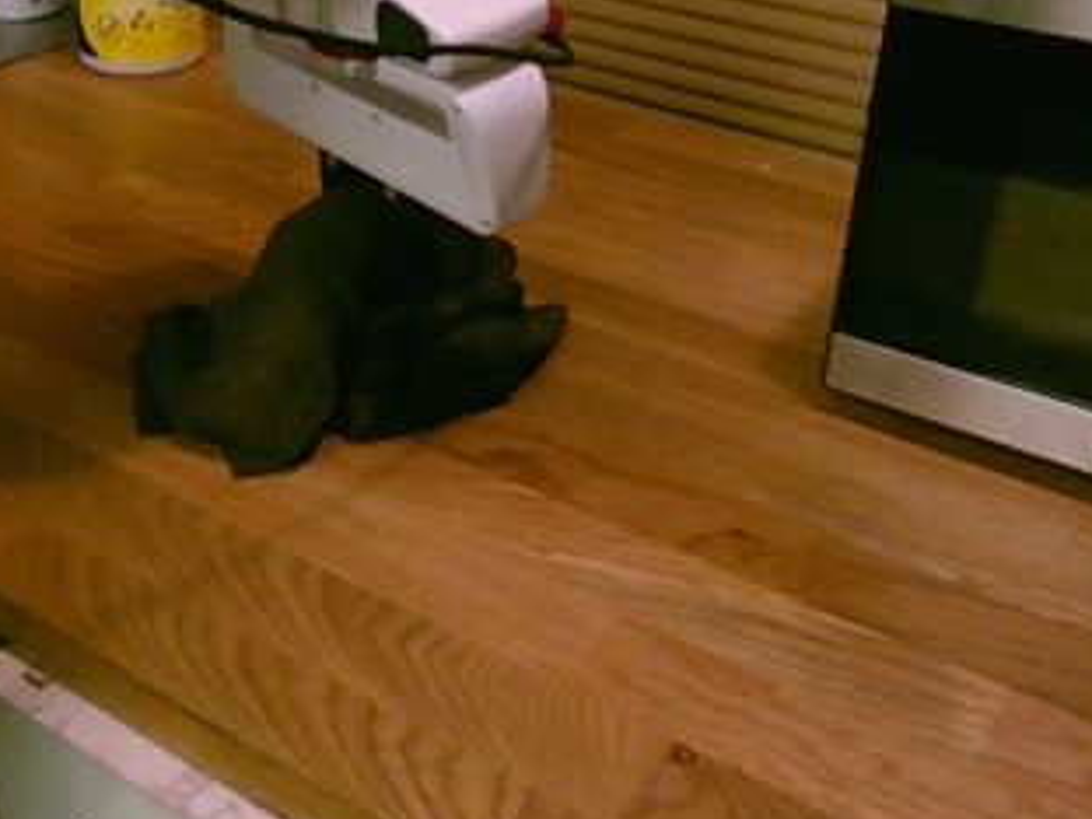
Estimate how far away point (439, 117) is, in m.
0.614
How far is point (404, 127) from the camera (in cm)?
63.2
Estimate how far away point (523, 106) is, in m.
0.597
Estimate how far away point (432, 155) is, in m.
0.625
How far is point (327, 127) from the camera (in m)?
0.678
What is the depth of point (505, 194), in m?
0.607
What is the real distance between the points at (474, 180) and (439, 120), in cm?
3.2
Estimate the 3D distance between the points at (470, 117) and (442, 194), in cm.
5.5
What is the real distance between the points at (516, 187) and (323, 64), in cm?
12.1
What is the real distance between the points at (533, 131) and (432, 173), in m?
0.052
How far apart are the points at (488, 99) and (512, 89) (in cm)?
1.4
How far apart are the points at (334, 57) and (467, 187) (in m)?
0.086
